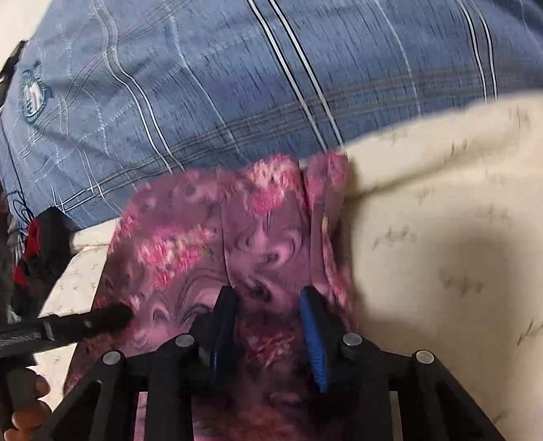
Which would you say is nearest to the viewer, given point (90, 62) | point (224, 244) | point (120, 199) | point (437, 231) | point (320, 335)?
point (320, 335)

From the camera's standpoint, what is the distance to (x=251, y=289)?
12.5 cm

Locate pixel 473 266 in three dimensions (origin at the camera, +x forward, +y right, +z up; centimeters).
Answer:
(8.2, 9.0, -1.9)

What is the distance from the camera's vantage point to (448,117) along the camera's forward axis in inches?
5.56

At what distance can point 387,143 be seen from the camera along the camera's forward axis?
15.9 centimetres

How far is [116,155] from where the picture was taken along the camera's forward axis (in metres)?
0.27

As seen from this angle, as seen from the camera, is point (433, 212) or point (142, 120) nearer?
point (433, 212)

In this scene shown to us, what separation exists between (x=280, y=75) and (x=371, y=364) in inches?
8.23

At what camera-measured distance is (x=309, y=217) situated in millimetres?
138

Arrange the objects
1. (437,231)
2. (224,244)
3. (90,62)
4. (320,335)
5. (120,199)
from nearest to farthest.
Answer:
(320,335), (437,231), (224,244), (90,62), (120,199)

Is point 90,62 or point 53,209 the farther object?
point 53,209

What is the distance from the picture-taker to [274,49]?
0.566ft

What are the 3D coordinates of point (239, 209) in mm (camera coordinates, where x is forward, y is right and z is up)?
(160, -20, 7)

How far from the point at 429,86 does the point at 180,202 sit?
0.22m

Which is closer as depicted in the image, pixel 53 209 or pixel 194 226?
pixel 194 226

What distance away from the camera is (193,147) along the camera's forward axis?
0.25m

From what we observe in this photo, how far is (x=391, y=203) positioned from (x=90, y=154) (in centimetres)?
37.0

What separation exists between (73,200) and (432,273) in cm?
48.7

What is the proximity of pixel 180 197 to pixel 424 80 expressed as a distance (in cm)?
22.1

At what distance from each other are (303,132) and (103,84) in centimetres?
24.9

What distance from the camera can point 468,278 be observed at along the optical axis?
0.08m

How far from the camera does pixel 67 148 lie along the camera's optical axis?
280 mm

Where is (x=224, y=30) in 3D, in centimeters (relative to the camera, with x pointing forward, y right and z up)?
(17.0, -4.0, 16.9)
